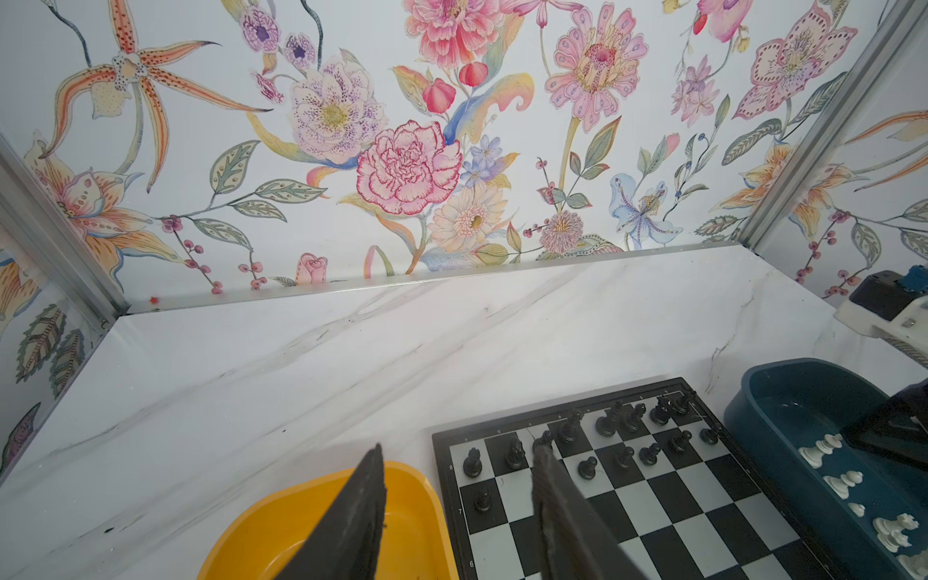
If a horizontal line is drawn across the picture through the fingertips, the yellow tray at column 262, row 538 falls below it.
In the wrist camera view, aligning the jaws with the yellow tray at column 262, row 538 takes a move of 0.15 meters left and 0.18 meters down.
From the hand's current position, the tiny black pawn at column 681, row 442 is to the right.
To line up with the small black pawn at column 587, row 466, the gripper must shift right.
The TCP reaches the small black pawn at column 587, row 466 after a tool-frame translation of 0.12 meters right, 0.20 meters down and 0.14 meters forward.
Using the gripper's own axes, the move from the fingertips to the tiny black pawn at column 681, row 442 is 0.23 meters right, 0.20 meters down and 0.17 meters forward.
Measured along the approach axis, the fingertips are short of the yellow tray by 0.08 meters.
